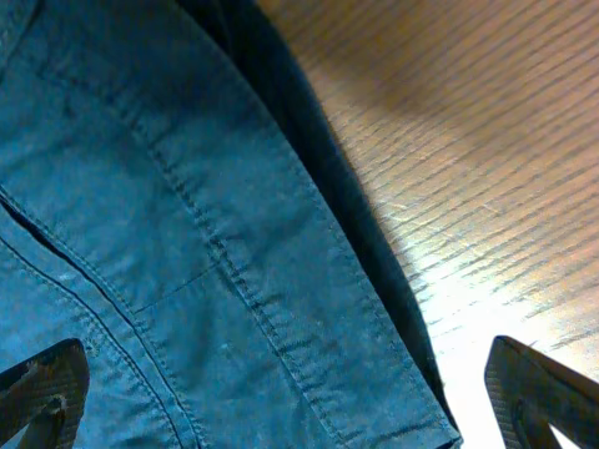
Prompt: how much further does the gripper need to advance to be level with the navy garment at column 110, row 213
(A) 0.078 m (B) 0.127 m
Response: (A)

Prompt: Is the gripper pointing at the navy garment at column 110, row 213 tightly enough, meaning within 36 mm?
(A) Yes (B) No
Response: (B)

